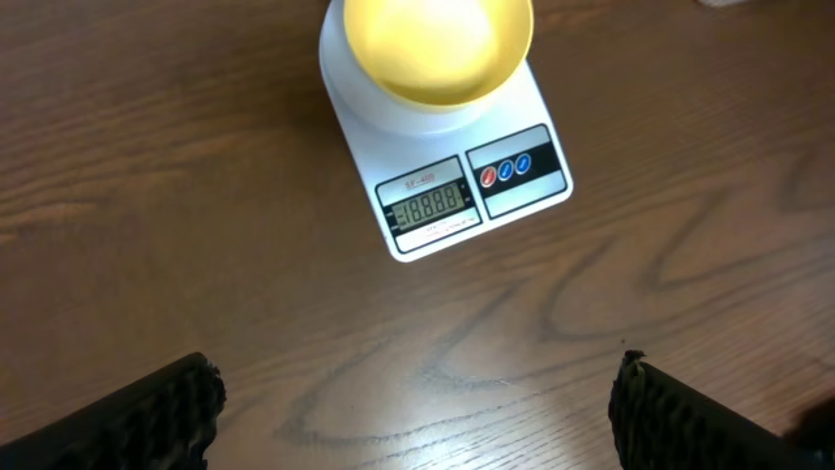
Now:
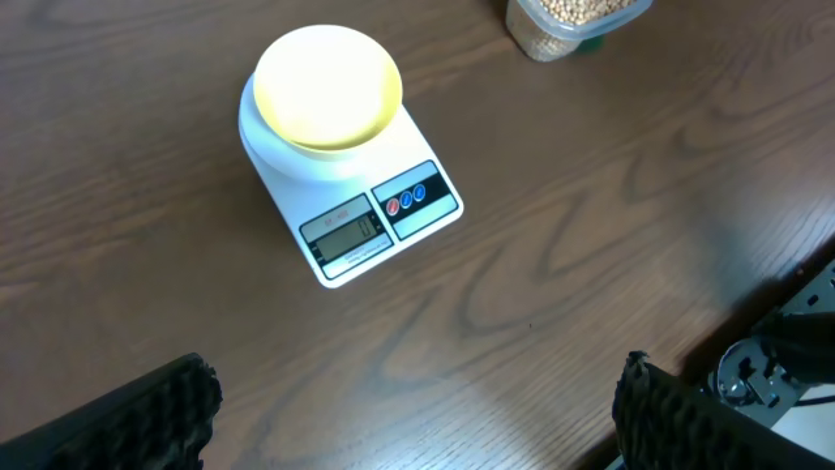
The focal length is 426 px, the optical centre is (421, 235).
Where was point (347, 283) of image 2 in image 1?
[421, 259]
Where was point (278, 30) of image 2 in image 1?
out of view
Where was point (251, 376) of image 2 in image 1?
[303, 343]
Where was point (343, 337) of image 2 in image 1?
[408, 318]
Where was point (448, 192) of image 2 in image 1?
[557, 168]
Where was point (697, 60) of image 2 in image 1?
out of view
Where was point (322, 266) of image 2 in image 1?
[396, 237]
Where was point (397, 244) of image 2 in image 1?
[485, 223]
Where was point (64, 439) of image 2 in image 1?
on the gripper
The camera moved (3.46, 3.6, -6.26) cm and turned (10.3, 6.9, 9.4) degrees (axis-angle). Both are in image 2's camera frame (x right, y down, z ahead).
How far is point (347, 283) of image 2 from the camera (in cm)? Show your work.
Match in image 1: (421, 259)
Lens distortion: small
With the camera's turn undone = (421, 259) rotated by (-10.3, -6.9, -9.4) degrees = (379, 342)
Parallax in y = 342 - 283 = 59 px
Pixels from centre = 342 - 235 = 107 px
Depth = (focal length × move down - pixels from centre × move ahead) / parallax = (426 × 3.6 - 107 × (-6.26)) / 59 = (1533.6 - (-669.82)) / 59 = 2203.42 / 59 = 37.3 cm
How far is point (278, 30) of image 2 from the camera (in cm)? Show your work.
Match in image 1: out of view, so can't triangulate
Depth by eye ≈ 44.4 cm
